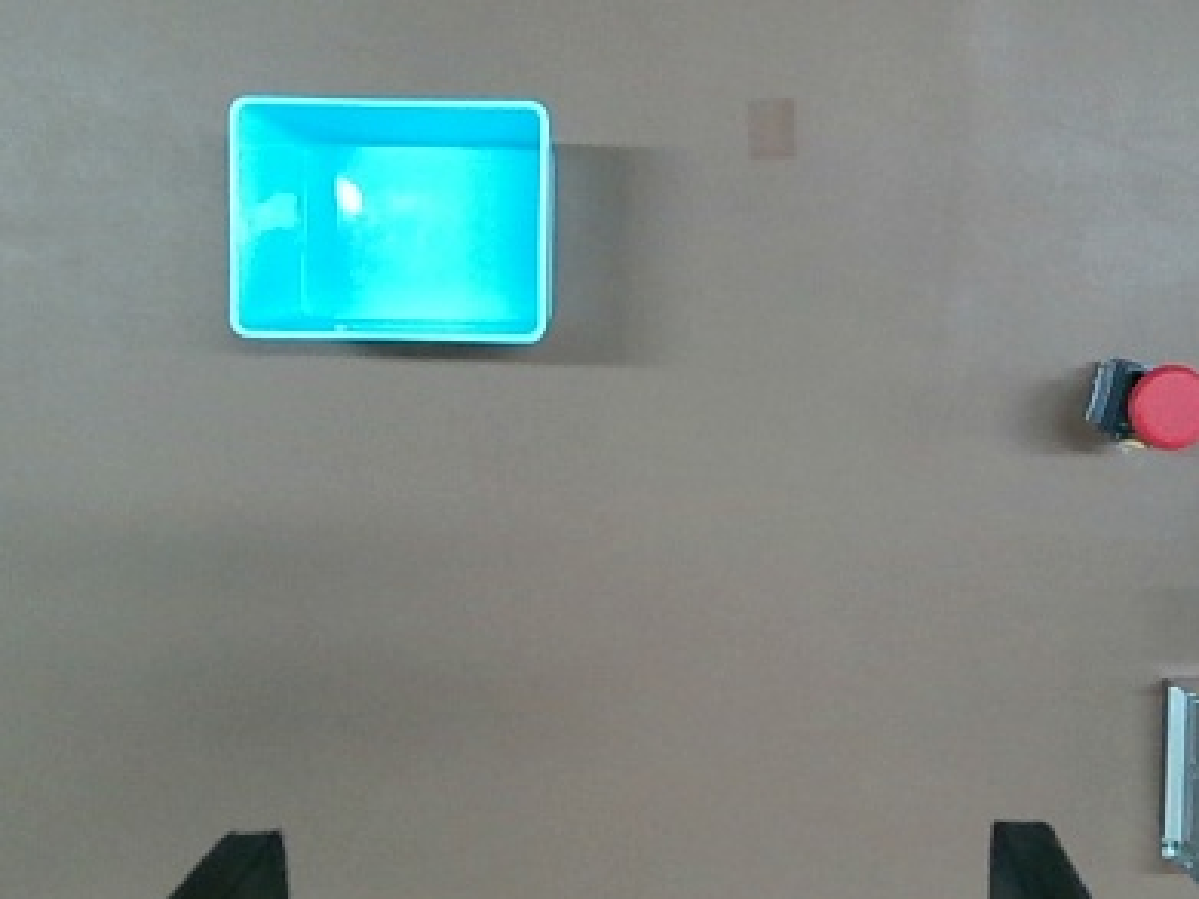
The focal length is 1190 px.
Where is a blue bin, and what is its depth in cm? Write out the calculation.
Position in the image: (394, 222)
Endpoints: (231, 220), (550, 220)
Apparent span = 550 - 231 = 319 px
Real span ≈ 15.4 cm
Distance from the camera = focal length * real span / apparent span = 1190 * 15.4 / 319 = 57.4 cm
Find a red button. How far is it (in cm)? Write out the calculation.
Position in the image: (1172, 406)
Endpoints: (1171, 366), (1171, 449)
Apparent span = 449 - 366 = 83 px
Real span ≈ 3.8 cm
Distance from the camera = focal length * real span / apparent span = 1190 * 3.8 / 83 = 54.5 cm
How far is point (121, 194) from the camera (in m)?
0.60
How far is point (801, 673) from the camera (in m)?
0.62
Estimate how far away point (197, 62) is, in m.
0.60
